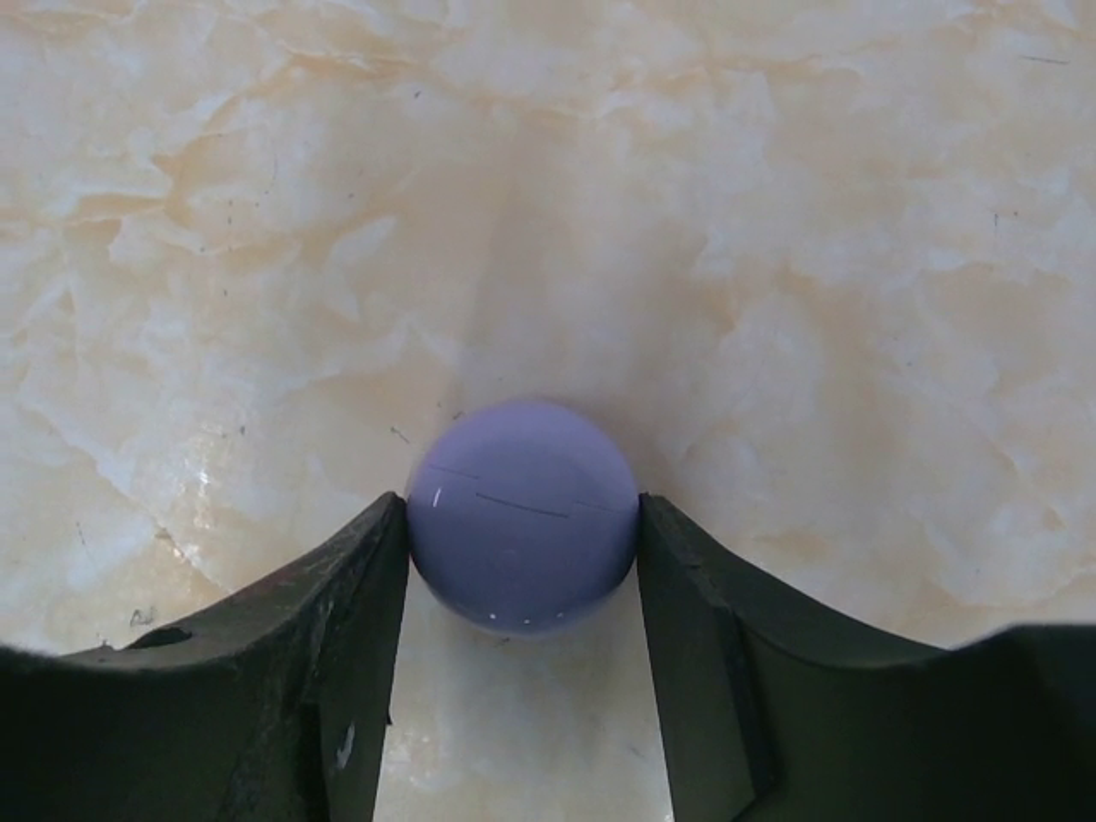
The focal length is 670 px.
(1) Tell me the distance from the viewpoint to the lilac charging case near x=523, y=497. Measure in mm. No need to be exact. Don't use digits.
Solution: One hundred thirty-three millimetres.
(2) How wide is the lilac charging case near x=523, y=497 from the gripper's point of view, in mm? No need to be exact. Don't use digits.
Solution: Forty-six millimetres.
